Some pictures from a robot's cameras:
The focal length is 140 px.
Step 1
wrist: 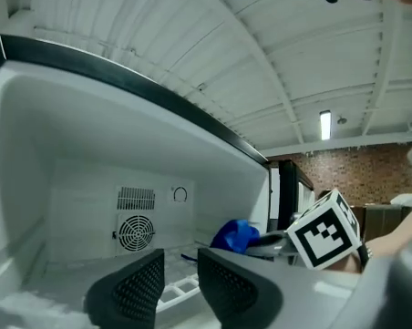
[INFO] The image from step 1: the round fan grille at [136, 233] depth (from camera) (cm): 24.0
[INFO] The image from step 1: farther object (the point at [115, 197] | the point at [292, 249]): point at [115, 197]
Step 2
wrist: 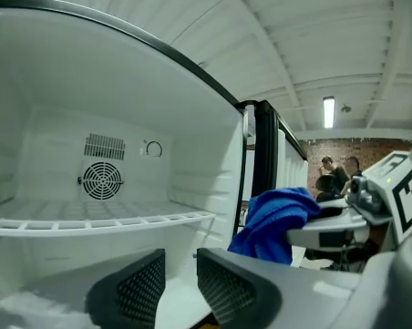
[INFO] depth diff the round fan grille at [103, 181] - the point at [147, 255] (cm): 15.5
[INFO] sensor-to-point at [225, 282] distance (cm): 6.9
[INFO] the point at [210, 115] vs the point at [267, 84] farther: point at [267, 84]
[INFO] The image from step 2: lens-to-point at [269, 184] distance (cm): 22.5
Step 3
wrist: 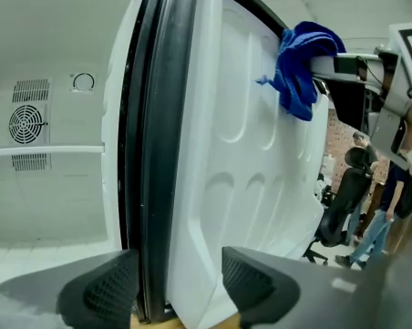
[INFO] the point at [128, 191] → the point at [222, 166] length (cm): 9.0
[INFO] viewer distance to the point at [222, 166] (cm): 13.9
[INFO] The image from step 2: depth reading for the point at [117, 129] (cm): 26.8
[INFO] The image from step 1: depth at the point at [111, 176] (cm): 23.0
